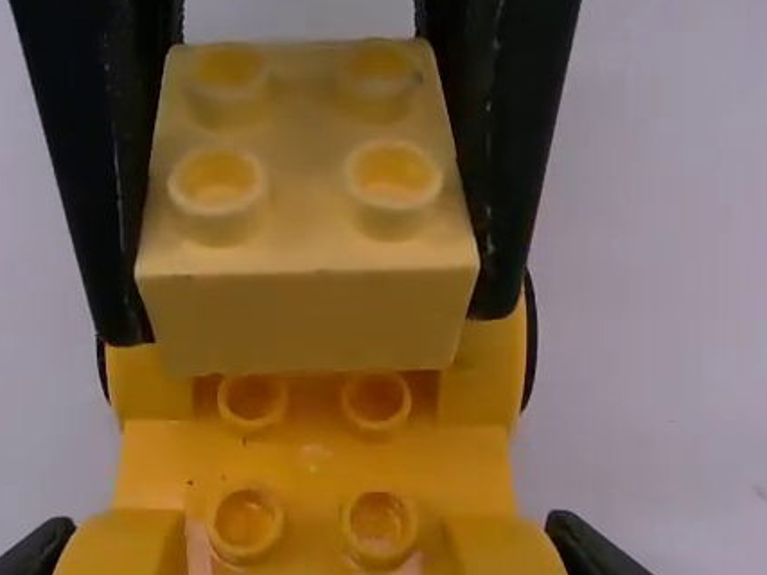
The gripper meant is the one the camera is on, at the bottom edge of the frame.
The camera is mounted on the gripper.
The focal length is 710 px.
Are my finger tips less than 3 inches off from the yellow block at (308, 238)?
yes
